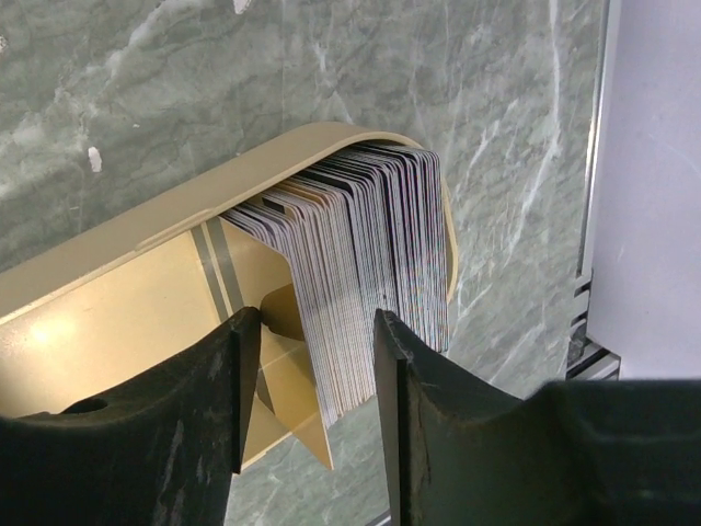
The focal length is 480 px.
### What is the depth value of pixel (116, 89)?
15.2 centimetres.

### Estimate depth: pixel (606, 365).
42.3 centimetres.

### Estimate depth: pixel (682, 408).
3.4 centimetres.

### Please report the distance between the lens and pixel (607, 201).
36.4 centimetres.

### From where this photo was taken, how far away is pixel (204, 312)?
19.9 centimetres.

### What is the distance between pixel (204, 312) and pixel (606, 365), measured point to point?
37.0 centimetres.

